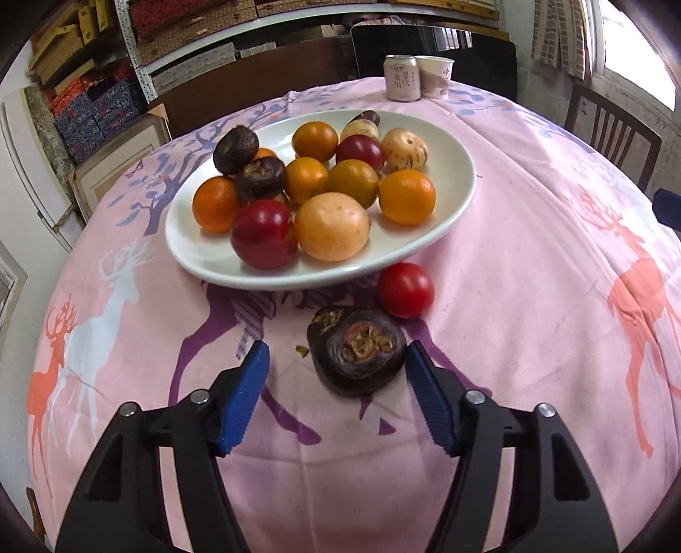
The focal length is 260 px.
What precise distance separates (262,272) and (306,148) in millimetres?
106

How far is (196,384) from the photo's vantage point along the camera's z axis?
12.7cm

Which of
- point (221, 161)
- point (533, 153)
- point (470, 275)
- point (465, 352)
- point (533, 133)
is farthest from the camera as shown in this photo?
point (533, 133)

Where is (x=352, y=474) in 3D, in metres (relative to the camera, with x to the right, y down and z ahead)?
(0.007, 0.085, 0.091)

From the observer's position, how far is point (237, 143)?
0.534ft

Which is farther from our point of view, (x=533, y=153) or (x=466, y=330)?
(x=533, y=153)

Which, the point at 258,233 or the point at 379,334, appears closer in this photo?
the point at 379,334

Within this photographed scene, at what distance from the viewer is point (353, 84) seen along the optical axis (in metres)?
0.485

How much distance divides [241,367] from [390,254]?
0.080 metres

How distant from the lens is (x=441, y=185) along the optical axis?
0.178 m

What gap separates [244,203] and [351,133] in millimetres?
110

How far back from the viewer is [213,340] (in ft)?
0.475

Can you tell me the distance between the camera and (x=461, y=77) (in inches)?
34.81

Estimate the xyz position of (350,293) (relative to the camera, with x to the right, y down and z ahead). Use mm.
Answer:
(8, 8, 152)

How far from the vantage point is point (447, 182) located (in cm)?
17.4

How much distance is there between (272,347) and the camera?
0.449ft

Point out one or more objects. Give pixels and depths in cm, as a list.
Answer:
- bench (531, 238): 15.4 cm
- dark purple fruit (356, 350): 10.9 cm
- plate (461, 199): 14.0 cm
- red tomato (406, 289): 12.2 cm

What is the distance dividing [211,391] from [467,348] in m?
0.118
